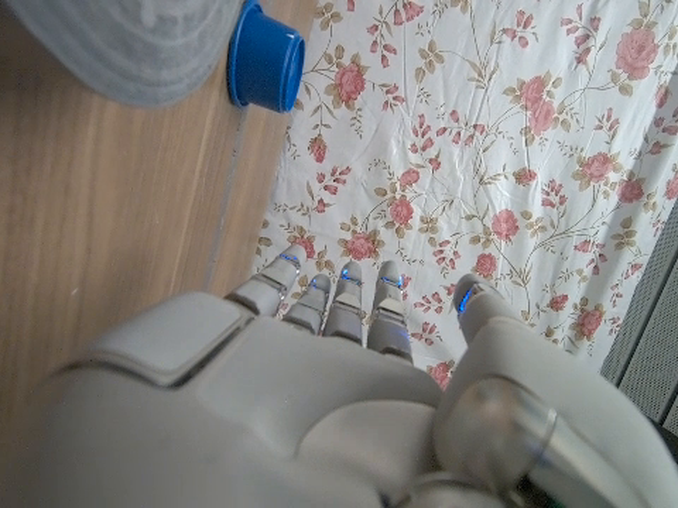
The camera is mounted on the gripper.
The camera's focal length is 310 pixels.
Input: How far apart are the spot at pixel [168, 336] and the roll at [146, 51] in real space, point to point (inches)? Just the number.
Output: 2.8
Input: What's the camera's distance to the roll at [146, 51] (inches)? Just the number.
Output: 3.6
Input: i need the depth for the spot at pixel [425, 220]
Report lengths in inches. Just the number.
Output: 25.5
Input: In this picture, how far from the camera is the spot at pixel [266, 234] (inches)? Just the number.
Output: 25.2
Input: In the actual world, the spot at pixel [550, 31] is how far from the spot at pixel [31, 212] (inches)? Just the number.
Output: 30.7
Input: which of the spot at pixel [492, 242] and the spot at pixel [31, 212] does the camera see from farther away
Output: spot at pixel [492, 242]
